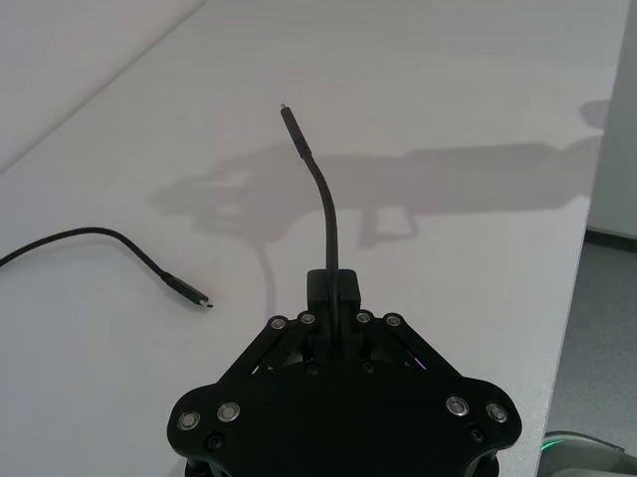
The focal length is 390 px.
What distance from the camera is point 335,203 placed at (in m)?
0.305

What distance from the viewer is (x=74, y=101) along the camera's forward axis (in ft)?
1.492

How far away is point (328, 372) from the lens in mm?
111

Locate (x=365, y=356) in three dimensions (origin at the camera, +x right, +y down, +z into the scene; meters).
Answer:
(0.018, 0.043, 0.145)

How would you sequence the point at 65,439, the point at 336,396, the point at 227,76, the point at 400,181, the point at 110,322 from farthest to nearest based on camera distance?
the point at 227,76, the point at 400,181, the point at 110,322, the point at 65,439, the point at 336,396

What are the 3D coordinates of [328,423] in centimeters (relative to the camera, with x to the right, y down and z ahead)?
(0.3, 4.5, 9.6)

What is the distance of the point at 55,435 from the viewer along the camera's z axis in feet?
0.710

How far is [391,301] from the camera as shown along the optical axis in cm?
24.8

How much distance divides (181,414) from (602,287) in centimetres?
123.4

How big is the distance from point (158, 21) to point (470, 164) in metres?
0.471

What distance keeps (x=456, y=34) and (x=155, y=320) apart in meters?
0.446

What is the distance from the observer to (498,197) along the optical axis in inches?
11.55

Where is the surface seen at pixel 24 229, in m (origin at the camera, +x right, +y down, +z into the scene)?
(-0.248, -0.009, 0.327)

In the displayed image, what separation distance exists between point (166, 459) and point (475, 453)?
0.176 m

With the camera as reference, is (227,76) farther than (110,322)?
Yes

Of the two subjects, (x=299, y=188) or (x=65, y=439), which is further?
(x=299, y=188)

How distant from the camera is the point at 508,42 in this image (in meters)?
0.432

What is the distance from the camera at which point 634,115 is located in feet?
2.731

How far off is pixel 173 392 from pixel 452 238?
0.205 meters

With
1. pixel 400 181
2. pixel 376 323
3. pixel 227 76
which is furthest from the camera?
pixel 227 76

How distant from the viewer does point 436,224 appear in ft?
0.928

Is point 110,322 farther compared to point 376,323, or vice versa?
point 110,322

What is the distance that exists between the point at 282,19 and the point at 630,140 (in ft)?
2.719
